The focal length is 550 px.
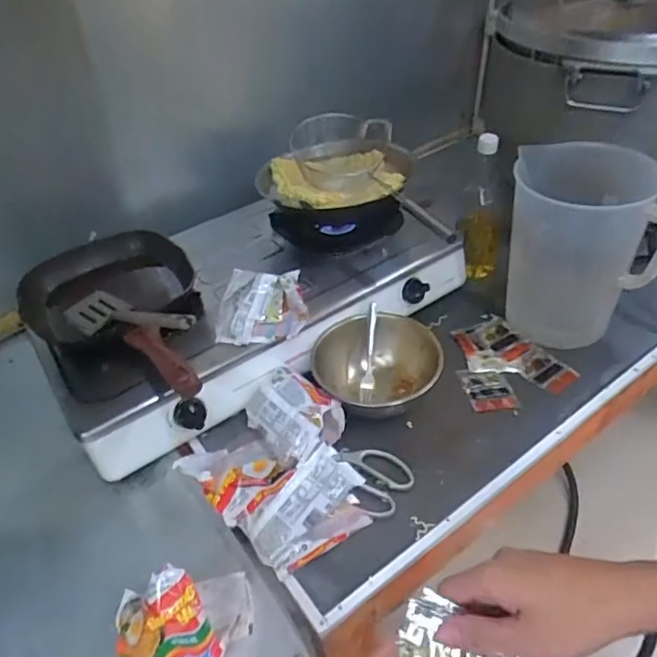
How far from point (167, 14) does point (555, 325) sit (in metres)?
1.040

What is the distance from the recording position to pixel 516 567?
39.0 centimetres

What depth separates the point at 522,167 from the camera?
77.4cm

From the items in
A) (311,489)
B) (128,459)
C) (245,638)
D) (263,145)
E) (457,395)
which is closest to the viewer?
(245,638)

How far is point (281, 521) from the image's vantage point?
0.652m

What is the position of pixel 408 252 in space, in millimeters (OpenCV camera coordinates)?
(140, -132, 949)

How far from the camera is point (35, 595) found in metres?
0.682

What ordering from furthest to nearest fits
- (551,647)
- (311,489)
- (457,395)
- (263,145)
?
1. (263,145)
2. (457,395)
3. (311,489)
4. (551,647)

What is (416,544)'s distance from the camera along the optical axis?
0.662m

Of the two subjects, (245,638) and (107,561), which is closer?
(245,638)

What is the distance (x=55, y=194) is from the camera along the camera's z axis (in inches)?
49.39

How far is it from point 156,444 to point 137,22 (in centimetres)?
90.6

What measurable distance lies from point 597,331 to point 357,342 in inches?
14.87

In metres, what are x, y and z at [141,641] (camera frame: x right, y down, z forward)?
(-0.191, 0.321, 0.559)

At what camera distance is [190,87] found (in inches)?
50.30

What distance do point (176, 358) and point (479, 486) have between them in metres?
0.424

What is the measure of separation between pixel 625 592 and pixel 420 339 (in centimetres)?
51.3

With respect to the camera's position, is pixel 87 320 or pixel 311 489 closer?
pixel 311 489

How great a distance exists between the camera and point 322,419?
739 mm

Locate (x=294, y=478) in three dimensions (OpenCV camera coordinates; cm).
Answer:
(-4.4, 19.2, 70.0)

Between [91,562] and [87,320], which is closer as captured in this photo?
[91,562]

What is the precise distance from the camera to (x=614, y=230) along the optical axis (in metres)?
0.741

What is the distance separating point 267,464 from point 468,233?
0.564 metres
